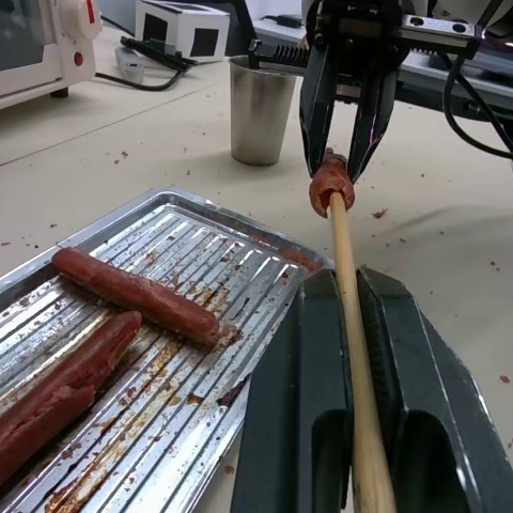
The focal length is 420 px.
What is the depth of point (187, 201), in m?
0.297
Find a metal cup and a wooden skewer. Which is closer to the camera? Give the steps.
Metal cup: at (262, 110), depth ≈ 36.7 cm
Wooden skewer: at (343, 268), depth ≈ 10.3 cm
Depths: 10.3 < 36.7
Closer: wooden skewer
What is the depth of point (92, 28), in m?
0.409
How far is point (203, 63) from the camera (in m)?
0.664
